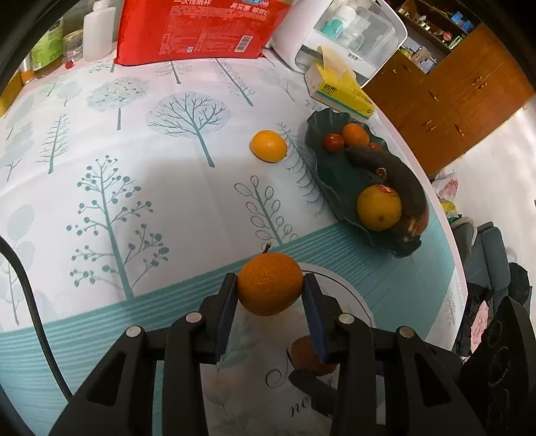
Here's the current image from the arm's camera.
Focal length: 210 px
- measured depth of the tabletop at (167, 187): 0.15 metres.
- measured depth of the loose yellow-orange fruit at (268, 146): 0.19 metres.
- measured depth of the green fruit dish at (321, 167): 0.21 metres.
